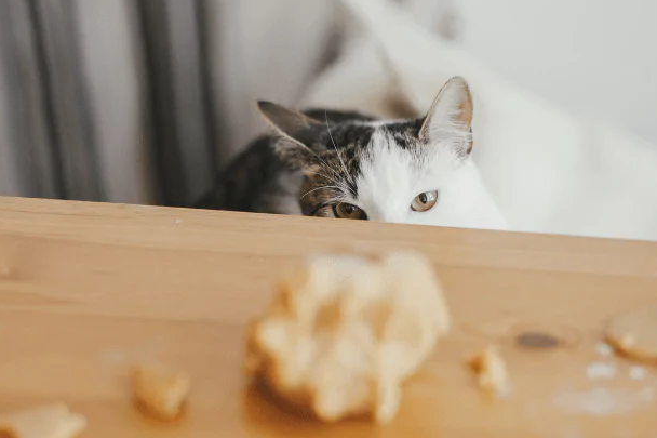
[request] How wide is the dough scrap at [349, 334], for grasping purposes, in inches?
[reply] roughly 3.4 inches
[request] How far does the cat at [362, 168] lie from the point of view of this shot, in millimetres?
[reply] 636 millimetres, roughly.
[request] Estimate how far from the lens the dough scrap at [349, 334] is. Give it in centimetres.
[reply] The depth is 41.4 centimetres.
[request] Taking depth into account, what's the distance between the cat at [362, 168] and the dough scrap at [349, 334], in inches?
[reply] I get 9.5 inches.
